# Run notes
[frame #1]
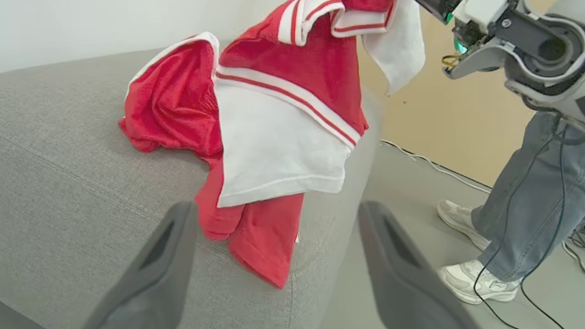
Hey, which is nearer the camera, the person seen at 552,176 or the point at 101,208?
It's the point at 101,208.
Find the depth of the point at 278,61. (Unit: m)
The depth is 0.336 meters.
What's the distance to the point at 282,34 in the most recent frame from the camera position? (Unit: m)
0.311 meters.
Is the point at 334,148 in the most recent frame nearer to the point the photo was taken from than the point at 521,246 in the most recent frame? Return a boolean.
true
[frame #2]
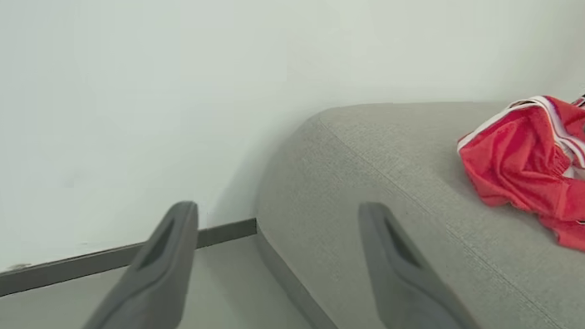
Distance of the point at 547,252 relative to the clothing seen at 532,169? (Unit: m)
About 0.091 meters apart.
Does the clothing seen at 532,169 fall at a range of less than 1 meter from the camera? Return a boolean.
true
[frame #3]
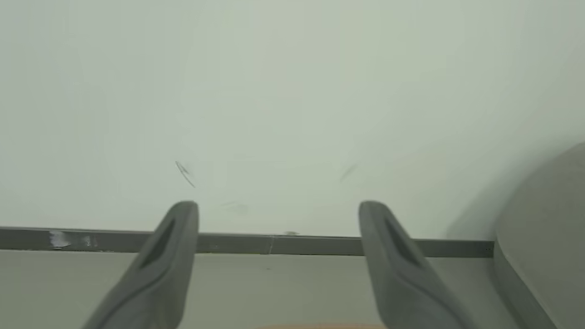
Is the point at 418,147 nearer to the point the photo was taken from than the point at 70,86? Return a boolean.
false
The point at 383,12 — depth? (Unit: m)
Estimated at 0.478 meters.
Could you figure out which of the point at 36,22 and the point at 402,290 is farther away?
Farther: the point at 36,22
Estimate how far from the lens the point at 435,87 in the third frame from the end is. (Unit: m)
The depth is 1.638 meters.
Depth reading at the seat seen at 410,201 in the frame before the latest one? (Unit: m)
The seat seen at 410,201 in the frame before the latest one sits about 0.490 meters away.
